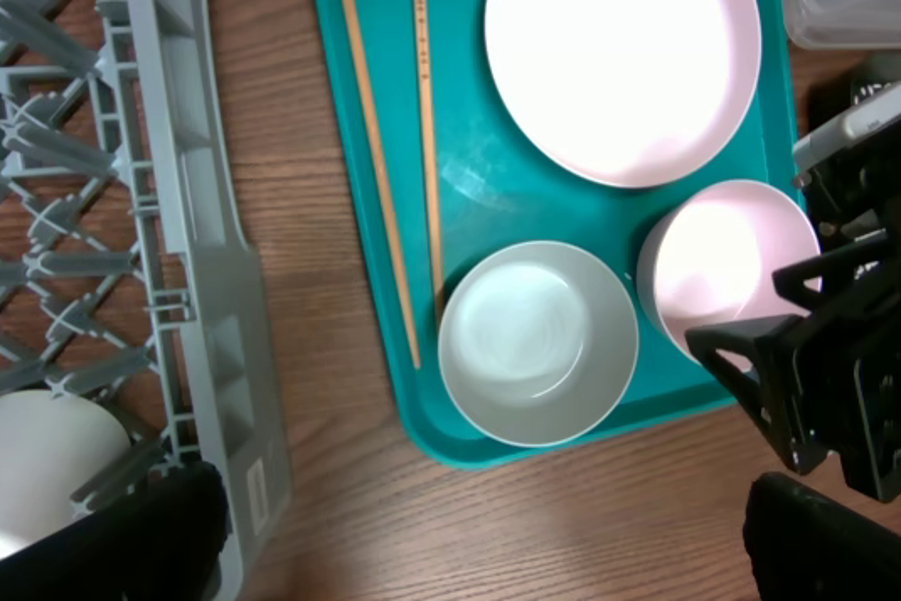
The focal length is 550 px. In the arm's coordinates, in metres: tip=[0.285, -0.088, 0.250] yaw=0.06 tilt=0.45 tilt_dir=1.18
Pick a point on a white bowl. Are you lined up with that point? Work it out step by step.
White bowl: pixel (538, 339)
Where the gripper would land: (401, 333)
Offset right in the image ≈ 0.089 m
Offset up in the image ≈ -0.004 m
Image right, in the arm's axes = (cos(yaw), sin(yaw)) = (cos(0.06), sin(0.06)) = (0.998, 0.060)
Image up, in the arm's axes = (-sin(yaw), cos(yaw)) = (-0.060, 0.998)
Move = offset right × image right + offset up × image up = 0.089 × (0.998, 0.060) + (-0.004) × (-0.060, 0.998) = (0.089, 0.001) m
Target = tip + move = (0.285, -0.088) + (0.089, 0.001) = (0.374, -0.087) m
Length of the move = √(0.089² + 0.001²) = 0.089 m
Lined up (within 0.02 m)? 0.089 ≥ 0.02, so no
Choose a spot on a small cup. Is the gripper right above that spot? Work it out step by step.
Small cup: pixel (735, 234)
Where the gripper would land: (401, 333)
Offset right in the image ≈ 0.228 m
Offset up in the image ≈ 0.067 m
Image right, in the arm's axes = (cos(yaw), sin(yaw)) = (cos(0.06), sin(0.06)) = (0.998, 0.060)
Image up, in the arm's axes = (-sin(yaw), cos(yaw)) = (-0.060, 0.998)
Move = offset right × image right + offset up × image up = 0.228 × (0.998, 0.060) + 0.067 × (-0.060, 0.998) = (0.224, 0.081) m
Target = tip + move = (0.285, -0.088) + (0.224, 0.081) = (0.509, -0.007) m
Length of the move = √(0.224² + 0.081²) = 0.238 m
Lined up (within 0.02 m)? 0.238 ≥ 0.02, so no
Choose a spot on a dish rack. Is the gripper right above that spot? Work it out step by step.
Dish rack: pixel (155, 162)
Where the gripper would land: (401, 333)
Offset right in the image ≈ -0.105 m
Offset up in the image ≈ 0.081 m
Image right, in the arm's axes = (cos(yaw), sin(yaw)) = (cos(0.06), sin(0.06)) = (0.998, 0.060)
Image up, in the arm's axes = (-sin(yaw), cos(yaw)) = (-0.060, 0.998)
Move = offset right × image right + offset up × image up = -0.105 × (0.998, 0.060) + 0.081 × (-0.060, 0.998) = (-0.110, 0.075) m
Target = tip + move = (0.285, -0.088) + (-0.110, 0.075) = (0.175, -0.013) m
Length of the move = √((-0.110)² + 0.075²) = 0.133 m
Lined up (within 0.02 m)? 0.133 ≥ 0.02, so no
